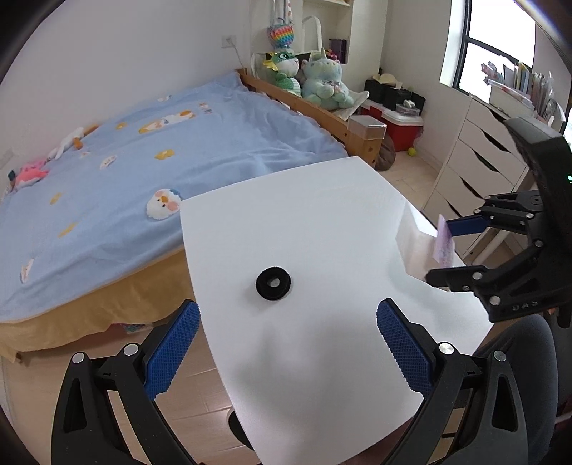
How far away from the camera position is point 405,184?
1.172m

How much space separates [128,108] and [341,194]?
138.7cm

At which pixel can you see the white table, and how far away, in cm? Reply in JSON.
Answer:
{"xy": [322, 222], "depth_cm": 29.2}

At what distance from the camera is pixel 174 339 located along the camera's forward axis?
0.079m

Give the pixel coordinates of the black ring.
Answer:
(272, 283)

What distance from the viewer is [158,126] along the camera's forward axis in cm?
74.0

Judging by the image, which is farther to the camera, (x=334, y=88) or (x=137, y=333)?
(x=334, y=88)

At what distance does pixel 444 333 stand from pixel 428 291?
5.8cm

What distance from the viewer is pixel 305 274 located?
0.798ft

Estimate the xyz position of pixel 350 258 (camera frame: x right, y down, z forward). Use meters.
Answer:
(0.074, 0.018, 0.257)

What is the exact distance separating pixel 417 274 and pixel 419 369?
11.7 centimetres

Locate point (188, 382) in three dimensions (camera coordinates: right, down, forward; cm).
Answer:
(-31.5, 44.0, 54.2)

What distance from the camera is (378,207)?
0.313m

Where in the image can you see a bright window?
(479,47)

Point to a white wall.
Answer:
(125,47)

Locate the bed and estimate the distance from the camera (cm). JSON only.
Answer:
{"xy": [143, 150], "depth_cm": 60.3}

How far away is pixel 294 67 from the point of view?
853mm

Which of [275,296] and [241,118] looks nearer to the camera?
[275,296]

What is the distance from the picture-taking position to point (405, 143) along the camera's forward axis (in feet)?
4.427

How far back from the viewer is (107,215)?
373 millimetres

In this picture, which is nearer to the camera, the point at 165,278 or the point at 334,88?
the point at 165,278

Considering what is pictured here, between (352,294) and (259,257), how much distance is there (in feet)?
0.377
